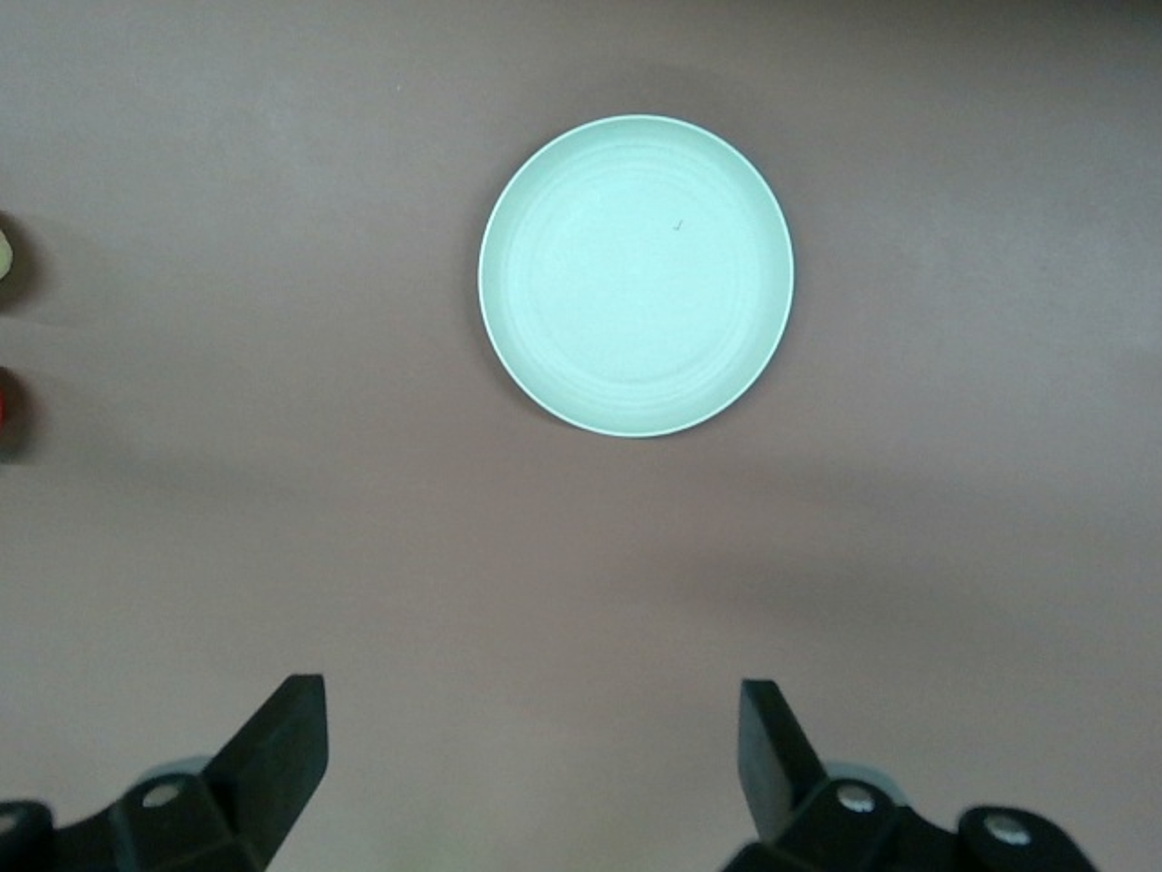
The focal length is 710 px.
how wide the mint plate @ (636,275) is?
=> 8.9 inches
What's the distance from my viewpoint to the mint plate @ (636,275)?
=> 20.4 inches
